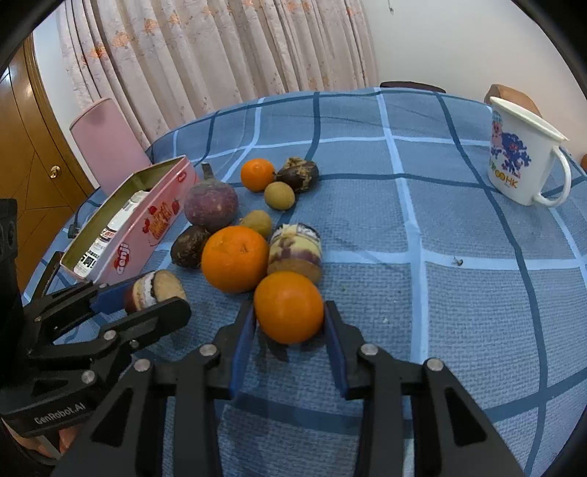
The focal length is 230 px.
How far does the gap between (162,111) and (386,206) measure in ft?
3.78

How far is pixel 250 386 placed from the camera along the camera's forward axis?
107 mm

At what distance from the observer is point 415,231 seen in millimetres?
145

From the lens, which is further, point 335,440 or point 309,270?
point 309,270

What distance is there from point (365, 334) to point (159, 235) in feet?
0.73

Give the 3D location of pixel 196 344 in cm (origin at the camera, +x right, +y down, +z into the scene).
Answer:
(-6.0, 6.2, 13.1)

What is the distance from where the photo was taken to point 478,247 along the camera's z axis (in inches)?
4.87

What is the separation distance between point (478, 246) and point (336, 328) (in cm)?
13.3

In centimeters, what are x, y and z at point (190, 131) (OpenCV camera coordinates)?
(-20.3, -25.2, 39.3)

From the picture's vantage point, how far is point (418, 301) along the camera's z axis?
0.11m

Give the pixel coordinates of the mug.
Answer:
(521, 161)

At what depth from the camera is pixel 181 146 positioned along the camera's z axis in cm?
40.3

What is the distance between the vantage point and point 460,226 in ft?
0.46

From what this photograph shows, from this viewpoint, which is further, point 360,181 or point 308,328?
point 360,181

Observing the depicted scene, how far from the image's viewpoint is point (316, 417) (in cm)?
8.9

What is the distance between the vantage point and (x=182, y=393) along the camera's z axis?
0.05 m

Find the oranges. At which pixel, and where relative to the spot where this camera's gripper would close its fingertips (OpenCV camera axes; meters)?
(288, 308), offset (0.000, -0.010, -0.028)

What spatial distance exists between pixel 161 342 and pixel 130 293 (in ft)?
0.16

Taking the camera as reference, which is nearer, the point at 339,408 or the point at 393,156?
the point at 339,408
